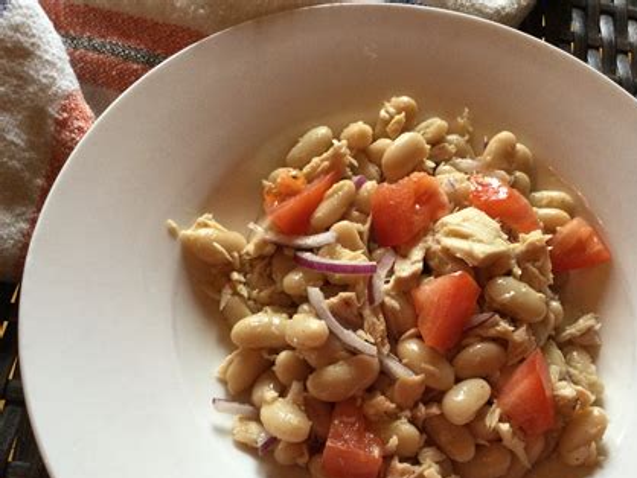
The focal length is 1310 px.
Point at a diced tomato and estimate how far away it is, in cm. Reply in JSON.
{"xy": [351, 448], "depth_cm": 33.6}
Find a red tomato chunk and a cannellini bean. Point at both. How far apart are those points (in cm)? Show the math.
Red tomato chunk: pixel (445, 308), depth: about 34.6 cm
Cannellini bean: pixel (343, 378), depth: about 33.8 cm
Gap in the image plane: about 3.2 cm
Depth gap = 34.6 - 33.8 = 0.8 cm
Straight-line distance = sqrt(gap in the image plane^2 + depth gap^2) = sqrt(3.2^2 + 0.8^2) = 3.3 cm
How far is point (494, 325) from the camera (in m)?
0.350
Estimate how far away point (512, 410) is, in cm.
34.4
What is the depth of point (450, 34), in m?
0.380
